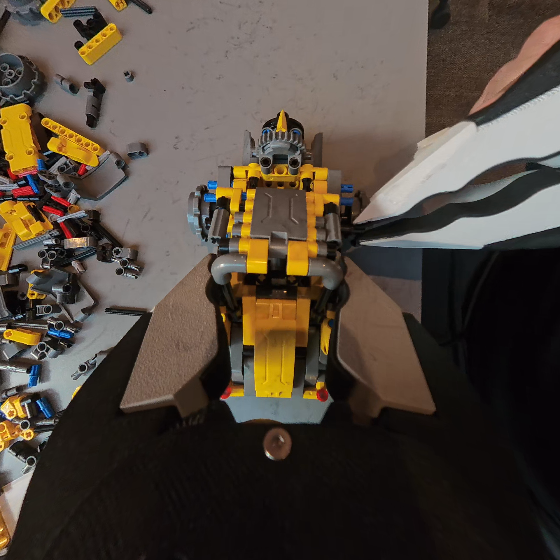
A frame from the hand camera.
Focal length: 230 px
Between the grey table near (303, 75) and the spot at (437, 43), the more distant from the lens is the spot at (437, 43).
In the real scene, the grey table near (303, 75) and the spot at (137, 442) are separated by 26.6 centimeters, point to point.
The range from the camera to the toothed grey wheel near (197, 216) is 14.8 centimeters.
Of the spot at (110, 92) and the spot at (349, 353), the one farther from the camera is the spot at (110, 92).
